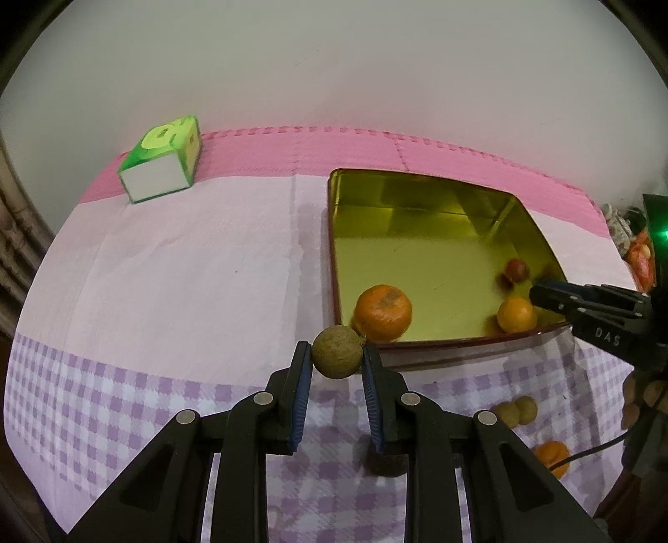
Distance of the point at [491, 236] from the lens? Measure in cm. 26.9 centimetres.
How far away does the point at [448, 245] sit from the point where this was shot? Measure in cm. 25.2 centimetres.
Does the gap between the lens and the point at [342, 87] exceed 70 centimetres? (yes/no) No.
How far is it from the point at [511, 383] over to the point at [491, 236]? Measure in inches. 7.0 inches.
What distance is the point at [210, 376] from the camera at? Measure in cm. 16.2 centimetres.
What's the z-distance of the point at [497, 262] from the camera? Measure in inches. 9.7 inches.
